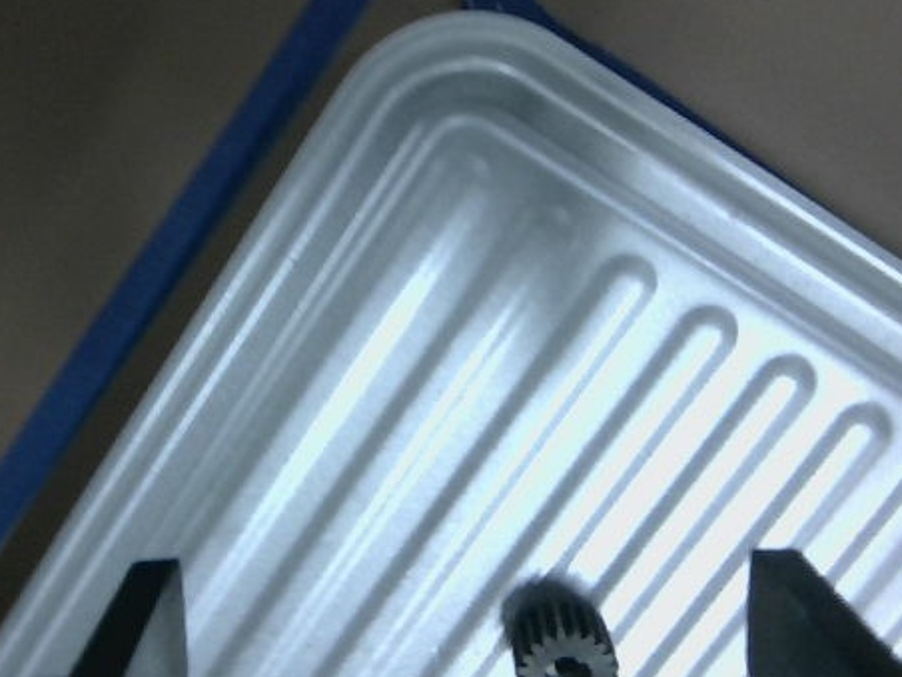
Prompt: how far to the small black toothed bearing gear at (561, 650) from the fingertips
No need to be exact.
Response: ~2 inches

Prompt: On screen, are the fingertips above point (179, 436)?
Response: no

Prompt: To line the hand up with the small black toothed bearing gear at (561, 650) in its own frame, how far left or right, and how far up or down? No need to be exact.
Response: right by 1 inch; down by 1 inch

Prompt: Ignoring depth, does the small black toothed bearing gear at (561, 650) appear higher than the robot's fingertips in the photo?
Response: no

